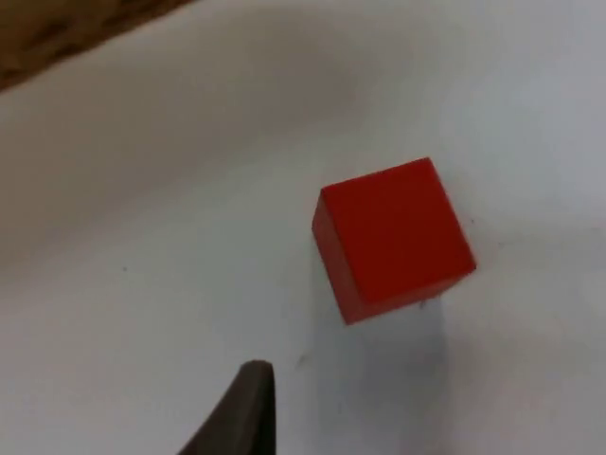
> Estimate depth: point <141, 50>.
approximately 289 millimeters
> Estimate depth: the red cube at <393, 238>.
approximately 211 millimeters
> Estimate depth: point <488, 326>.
approximately 260 millimeters
